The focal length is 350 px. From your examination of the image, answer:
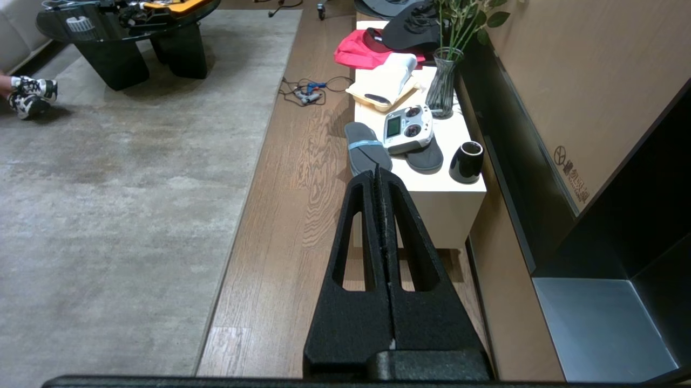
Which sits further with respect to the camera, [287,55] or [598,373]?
[287,55]

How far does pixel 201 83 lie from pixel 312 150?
37.67 inches

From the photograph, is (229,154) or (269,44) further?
(269,44)

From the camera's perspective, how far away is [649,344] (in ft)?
2.289

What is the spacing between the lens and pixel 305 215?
1443mm

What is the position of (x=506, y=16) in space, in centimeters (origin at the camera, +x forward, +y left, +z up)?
(99.6, -47.4, 50.2)

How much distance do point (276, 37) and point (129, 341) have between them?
216.5 cm

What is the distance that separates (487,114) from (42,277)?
1697 millimetres

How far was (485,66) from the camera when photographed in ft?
3.851

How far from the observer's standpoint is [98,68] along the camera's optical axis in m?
1.942

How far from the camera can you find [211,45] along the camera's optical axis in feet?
8.103

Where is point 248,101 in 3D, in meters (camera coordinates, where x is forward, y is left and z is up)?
(2.001, 0.550, 0.508)

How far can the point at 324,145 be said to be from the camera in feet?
5.717

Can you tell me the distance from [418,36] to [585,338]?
1238 mm

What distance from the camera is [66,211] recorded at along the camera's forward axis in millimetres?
1466

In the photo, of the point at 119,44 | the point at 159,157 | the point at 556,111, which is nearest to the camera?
the point at 556,111

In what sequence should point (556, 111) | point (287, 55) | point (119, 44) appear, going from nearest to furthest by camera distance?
point (556, 111) < point (119, 44) < point (287, 55)

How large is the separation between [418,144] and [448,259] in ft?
1.641

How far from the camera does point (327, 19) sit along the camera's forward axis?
2.758 metres

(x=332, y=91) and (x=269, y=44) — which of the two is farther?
(x=269, y=44)

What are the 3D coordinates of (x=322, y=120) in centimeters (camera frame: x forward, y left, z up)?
(187.4, 11.4, 37.1)

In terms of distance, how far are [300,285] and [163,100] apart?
147.4 cm

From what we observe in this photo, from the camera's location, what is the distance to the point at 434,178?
101.9cm
